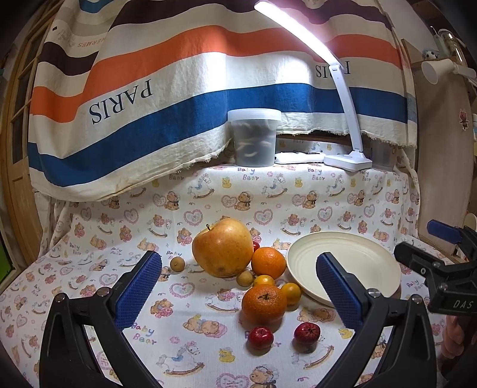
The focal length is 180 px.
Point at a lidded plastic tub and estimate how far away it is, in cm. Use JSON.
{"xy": [255, 137], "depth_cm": 31.5}
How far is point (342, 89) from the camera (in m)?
0.285
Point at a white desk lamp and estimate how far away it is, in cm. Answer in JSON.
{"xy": [347, 158], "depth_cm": 33.0}
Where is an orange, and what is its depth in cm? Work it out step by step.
Location: (268, 263)
Endpoints: (251, 258), (286, 265)
Size in pixels = sqrt((286 - 251)^2 + (265 - 258)^2) = 36 px
Real size ≈ 4.9 cm
Distance from the camera = focal length * real size / size in pixels = 180 * 4.9 / 36 = 24.5 cm
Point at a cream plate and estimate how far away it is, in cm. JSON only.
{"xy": [358, 254], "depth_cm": 27.4}
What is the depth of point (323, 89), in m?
0.368
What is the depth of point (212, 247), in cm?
22.0
